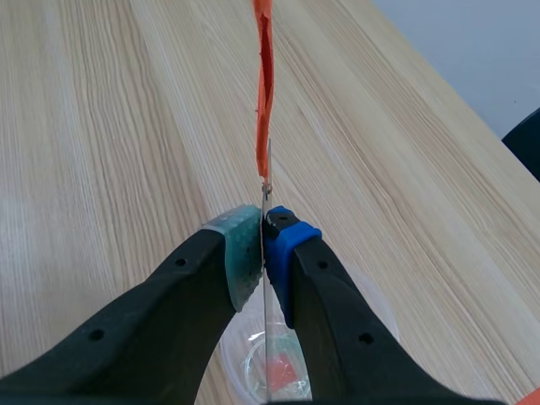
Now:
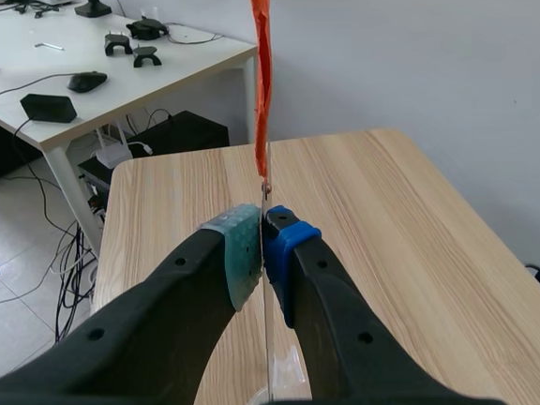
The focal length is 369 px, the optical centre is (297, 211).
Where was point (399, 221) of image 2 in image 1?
[366, 81]
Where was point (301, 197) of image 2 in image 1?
[241, 40]
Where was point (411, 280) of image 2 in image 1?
[388, 146]
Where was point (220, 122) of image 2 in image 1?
out of view
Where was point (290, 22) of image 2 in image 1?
out of view
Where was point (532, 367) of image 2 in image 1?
[520, 236]
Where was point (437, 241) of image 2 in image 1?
[410, 105]
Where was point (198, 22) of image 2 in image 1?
out of view
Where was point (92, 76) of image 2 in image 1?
out of view
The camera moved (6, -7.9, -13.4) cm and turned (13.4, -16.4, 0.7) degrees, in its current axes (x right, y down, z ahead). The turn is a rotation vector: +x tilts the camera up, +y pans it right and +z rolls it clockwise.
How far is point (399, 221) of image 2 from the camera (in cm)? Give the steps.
Match in image 1: (366, 81)
Lens distortion: small
Without the rotation = (366, 81) rotated by (-13.4, 16.4, -0.7) degrees = (477, 163)
Parallax in x = 477 − 399 = 78 px
Pixels from centre = 477 − 297 = 180 px
Depth = (focal length × move right − pixels from centre × move ahead) ÷ parallax = (369 × 6 − 180 × (-13.4)) ÷ 78 = (2214 − (-2412)) ÷ 78 = 4626 ÷ 78 = 59.3 cm
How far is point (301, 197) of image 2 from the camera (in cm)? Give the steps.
Match in image 1: (241, 40)
Lens distortion: small
Without the rotation = (241, 40) rotated by (-13.4, 16.4, -0.7) degrees = (347, 137)
Parallax in y = 137 − 197 = -60 px
Pixels from centre = 137 − 211 = -74 px
Depth = (focal length × move down − pixels from centre × move ahead) ÷ parallax = (369 × (-7.9) − (-74) × (-13.4)) ÷ (-60) = (-2915.1 − 991.6) ÷ (-60) = -3906.7 ÷ (-60) = 65.1 cm
